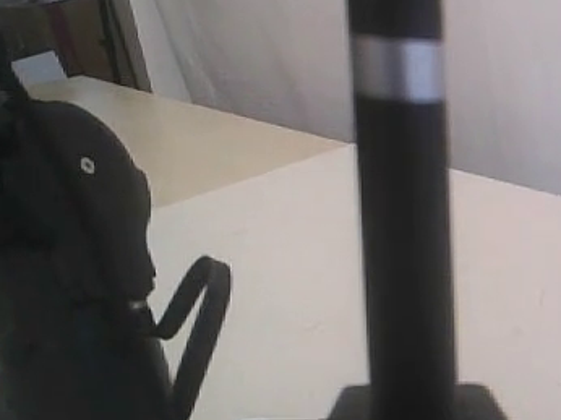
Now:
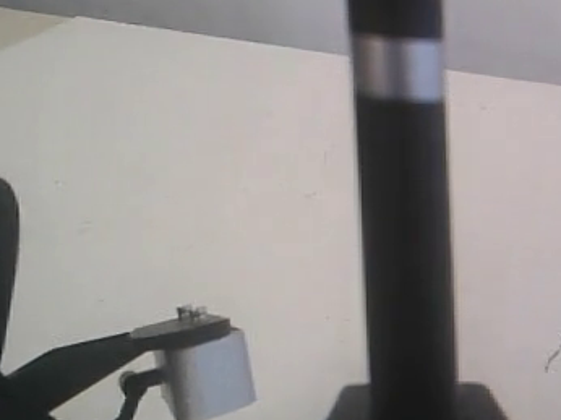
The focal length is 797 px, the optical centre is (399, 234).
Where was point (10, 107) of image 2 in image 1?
[280, 213]
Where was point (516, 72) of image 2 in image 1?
out of view
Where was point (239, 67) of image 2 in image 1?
[479, 201]
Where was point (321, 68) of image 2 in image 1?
[557, 211]
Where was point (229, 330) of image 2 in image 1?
out of view
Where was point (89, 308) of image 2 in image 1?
[298, 399]
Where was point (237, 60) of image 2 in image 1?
[479, 195]
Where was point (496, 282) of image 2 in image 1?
out of view
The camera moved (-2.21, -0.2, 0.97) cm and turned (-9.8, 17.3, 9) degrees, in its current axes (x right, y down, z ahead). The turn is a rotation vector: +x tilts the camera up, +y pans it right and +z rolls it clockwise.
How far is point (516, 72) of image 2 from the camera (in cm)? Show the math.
In image 1: out of view, so can't triangulate
Depth by eye ≈ 74.1 cm
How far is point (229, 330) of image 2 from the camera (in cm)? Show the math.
In image 1: out of view, so can't triangulate
Depth by eye ≈ 22.7 cm
